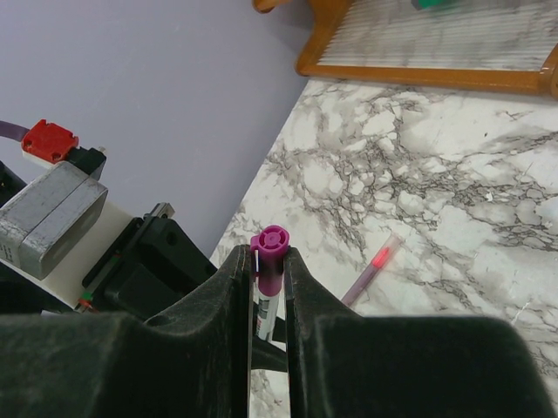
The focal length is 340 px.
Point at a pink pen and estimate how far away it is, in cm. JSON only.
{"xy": [392, 244], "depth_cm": 37.6}
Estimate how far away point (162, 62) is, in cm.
61.3
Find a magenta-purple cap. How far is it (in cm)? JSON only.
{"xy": [270, 243], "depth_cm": 13.2}
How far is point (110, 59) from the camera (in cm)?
57.6
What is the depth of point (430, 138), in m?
0.40
